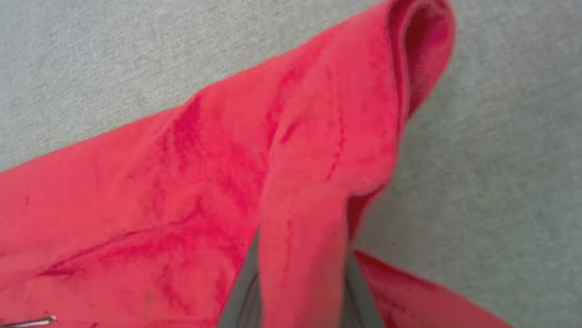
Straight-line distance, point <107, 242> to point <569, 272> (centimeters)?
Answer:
They're about 20.4 cm apart.
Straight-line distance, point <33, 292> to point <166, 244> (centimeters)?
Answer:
They're about 9.7 cm apart.
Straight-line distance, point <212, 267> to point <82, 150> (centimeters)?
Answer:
They're about 10.4 cm apart.
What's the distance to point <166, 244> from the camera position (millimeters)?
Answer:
Close to 159 mm.
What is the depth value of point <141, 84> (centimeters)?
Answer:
The camera is 17.7 cm from point <141, 84>.
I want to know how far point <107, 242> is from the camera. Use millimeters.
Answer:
Maybe 167 mm.
